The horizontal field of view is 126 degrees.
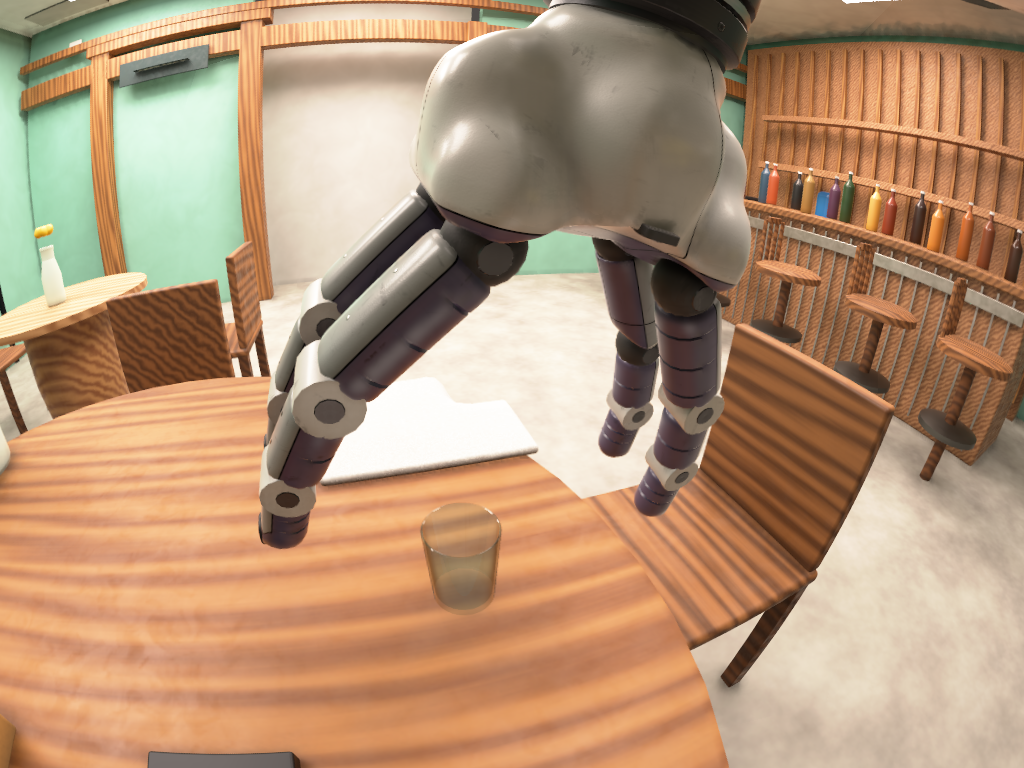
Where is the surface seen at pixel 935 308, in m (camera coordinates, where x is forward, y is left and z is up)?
(1.909, -2.480, 0.442)

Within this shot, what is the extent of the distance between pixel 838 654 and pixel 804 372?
3.110 feet

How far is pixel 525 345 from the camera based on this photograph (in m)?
3.01

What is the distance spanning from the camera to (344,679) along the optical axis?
0.32 metres

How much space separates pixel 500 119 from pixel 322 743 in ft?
1.34

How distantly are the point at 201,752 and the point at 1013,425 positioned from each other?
4665 millimetres

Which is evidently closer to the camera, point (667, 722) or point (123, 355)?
point (667, 722)

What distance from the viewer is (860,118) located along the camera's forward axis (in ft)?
10.12

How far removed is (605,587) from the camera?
43.1cm

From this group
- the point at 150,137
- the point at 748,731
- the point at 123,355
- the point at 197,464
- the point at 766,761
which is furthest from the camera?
the point at 150,137

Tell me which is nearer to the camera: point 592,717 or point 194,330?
point 592,717

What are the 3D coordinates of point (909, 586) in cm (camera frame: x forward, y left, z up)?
(114.1, -144.1, -73.4)

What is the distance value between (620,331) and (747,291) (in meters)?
3.72

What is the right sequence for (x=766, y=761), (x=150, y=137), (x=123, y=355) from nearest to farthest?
1. (x=766, y=761)
2. (x=123, y=355)
3. (x=150, y=137)

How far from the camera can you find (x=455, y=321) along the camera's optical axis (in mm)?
157

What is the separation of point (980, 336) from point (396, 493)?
296.9 centimetres

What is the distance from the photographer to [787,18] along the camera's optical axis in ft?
10.36

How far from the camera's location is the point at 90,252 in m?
3.08

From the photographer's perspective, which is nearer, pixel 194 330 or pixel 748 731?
pixel 748 731

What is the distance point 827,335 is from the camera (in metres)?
2.75

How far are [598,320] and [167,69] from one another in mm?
4362

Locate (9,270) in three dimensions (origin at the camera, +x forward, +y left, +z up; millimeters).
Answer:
(2376, 4604, 1040)

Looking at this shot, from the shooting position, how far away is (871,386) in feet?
6.31
